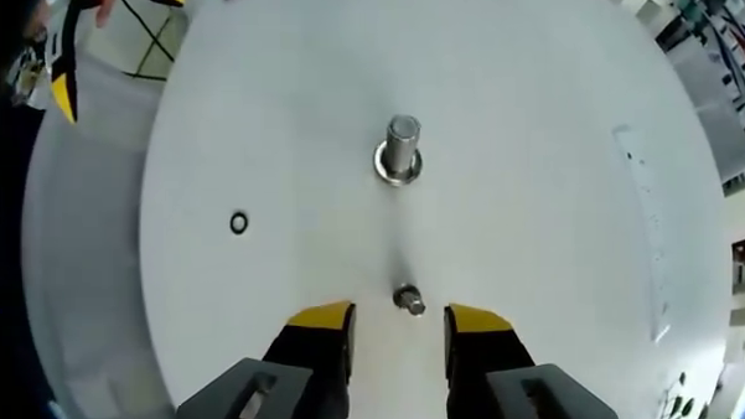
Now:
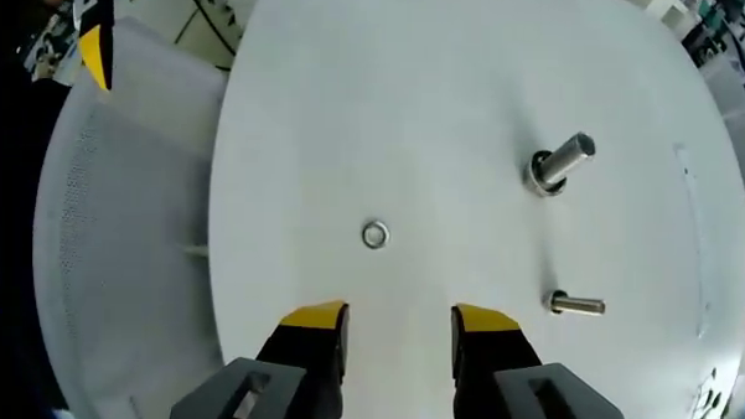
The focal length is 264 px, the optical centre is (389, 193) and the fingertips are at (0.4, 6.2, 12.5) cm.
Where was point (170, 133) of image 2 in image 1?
[121, 144]
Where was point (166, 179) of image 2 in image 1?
[116, 185]
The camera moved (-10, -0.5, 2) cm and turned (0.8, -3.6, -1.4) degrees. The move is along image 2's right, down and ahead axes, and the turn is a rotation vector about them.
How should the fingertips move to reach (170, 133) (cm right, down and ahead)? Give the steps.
Same point in image 1: (121, 144)
Lens distortion: too large to triangulate
Estimated depth ≈ 18.2 cm
Right of the camera ≈ -20.9 cm
Down from the camera ≈ -5.7 cm
From the fingertips = (right, down, depth) - fingertips = (-20.9, -5.7, 18.2) - (0.4, 6.2, 12.5) = (-21.3, -11.9, 5.7) cm
Between the fingers? no
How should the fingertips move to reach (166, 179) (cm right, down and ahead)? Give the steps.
Same point in image 1: (116, 185)
Lens distortion: too large to triangulate
Estimated depth ≈ 17.8 cm
Right of the camera ≈ -20.5 cm
Down from the camera ≈ -1.3 cm
From the fingertips = (right, down, depth) - fingertips = (-20.5, -1.3, 17.8) - (0.4, 6.2, 12.5) = (-20.9, -7.5, 5.3) cm
Between the fingers? no
